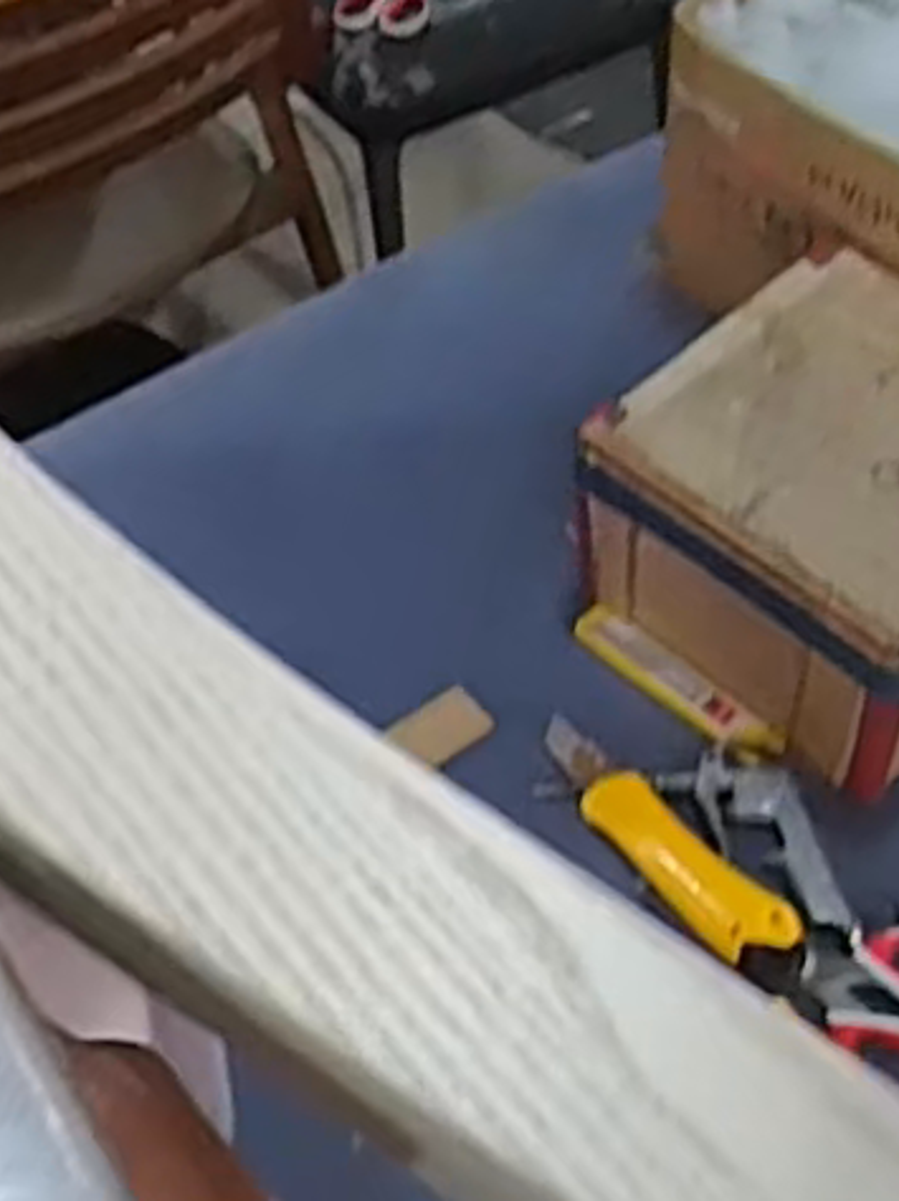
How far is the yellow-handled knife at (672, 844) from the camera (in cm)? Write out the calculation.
Edges: (548, 725), (800, 946)
Physical span parallel to the image plane ≈ 16.5 cm
Span in the image = √((800 − 548)² + (946 − 725)²) = 335 px
Focal length ≈ 1550 px
Distance from the camera = focal length × physical span ÷ span in the image = 1550 × 16.5 ÷ 335 = 76.3 cm
